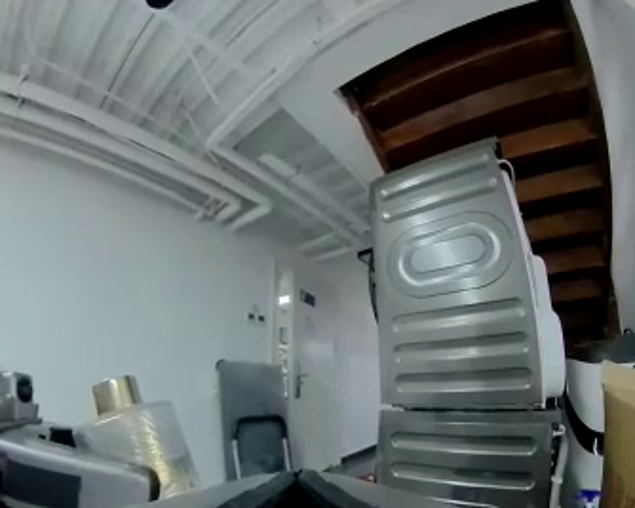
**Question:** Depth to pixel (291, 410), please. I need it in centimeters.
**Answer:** approximately 213.5 centimeters

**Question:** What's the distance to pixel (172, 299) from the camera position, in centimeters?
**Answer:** approximately 176.7 centimeters

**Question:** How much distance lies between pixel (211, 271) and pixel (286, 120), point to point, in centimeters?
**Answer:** approximately 118.8 centimeters

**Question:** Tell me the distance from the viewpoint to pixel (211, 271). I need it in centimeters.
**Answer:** approximately 211.3 centimeters

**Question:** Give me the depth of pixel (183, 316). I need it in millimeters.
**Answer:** approximately 1784 millimeters

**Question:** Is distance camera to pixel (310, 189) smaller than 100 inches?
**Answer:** yep

